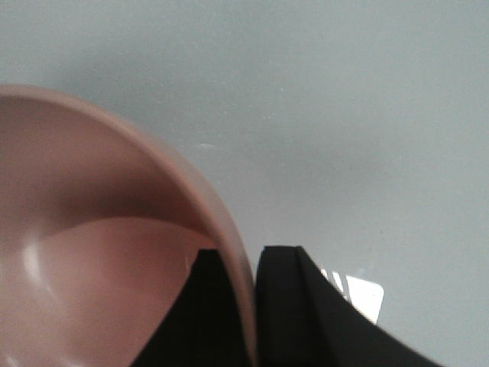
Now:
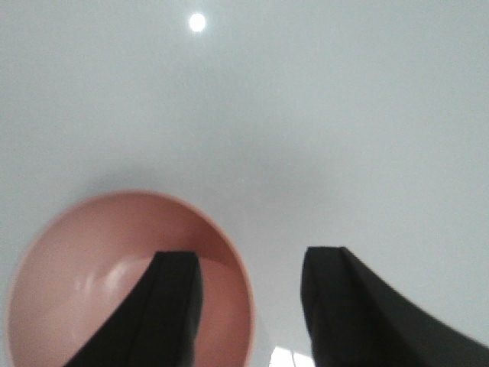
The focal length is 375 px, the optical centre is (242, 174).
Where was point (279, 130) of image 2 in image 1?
[309, 37]
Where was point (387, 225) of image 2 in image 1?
[463, 158]
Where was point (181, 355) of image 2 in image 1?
on the gripper
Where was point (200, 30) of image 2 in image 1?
out of view
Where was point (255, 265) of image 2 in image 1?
[285, 219]
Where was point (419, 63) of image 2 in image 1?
out of view
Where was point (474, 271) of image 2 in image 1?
out of view
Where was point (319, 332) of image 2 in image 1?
on the gripper
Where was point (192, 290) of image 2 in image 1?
on the gripper
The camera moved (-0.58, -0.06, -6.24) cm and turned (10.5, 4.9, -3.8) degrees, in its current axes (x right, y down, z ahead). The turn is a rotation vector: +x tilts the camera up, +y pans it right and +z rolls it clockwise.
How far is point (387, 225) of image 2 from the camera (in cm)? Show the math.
In image 1: (463, 158)
Lens distortion: small
Without the rotation = (463, 158) rotated by (-10.5, -4.9, 3.8) degrees = (422, 239)
Shift in x = 422 − 387 = 35 px
Pixels from centre = 422 − 242 = 180 px
Depth = (focal length × move right − pixels from centre × move ahead) ÷ shift = (375 × (-0.58) − 180 × (-6.24)) ÷ 35 = (-217.5 − (-1123.2)) ÷ 35 = 905.7 ÷ 35 = 25.9 cm
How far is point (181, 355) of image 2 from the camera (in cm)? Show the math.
In image 1: it moves with the camera, so can't triangulate
Depth by eye ≈ 7.5 cm
